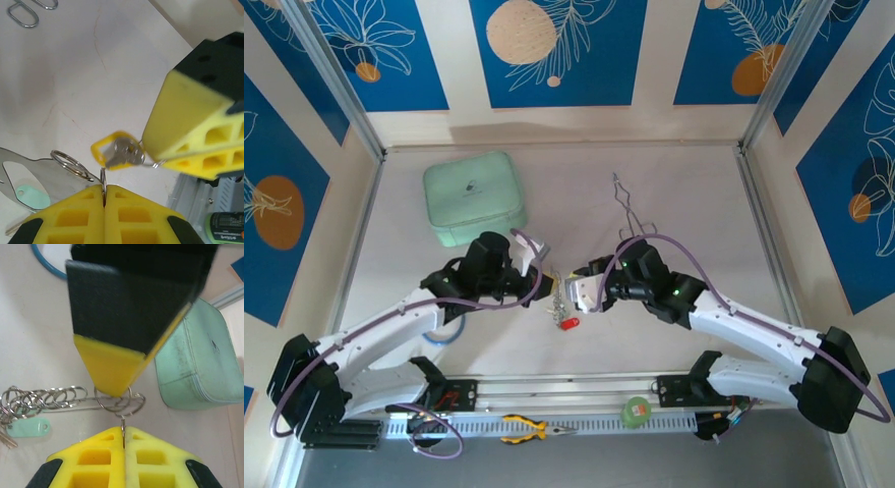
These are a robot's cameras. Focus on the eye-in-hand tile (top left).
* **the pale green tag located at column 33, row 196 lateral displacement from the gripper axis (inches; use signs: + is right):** -3
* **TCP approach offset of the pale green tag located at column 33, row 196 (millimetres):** 97
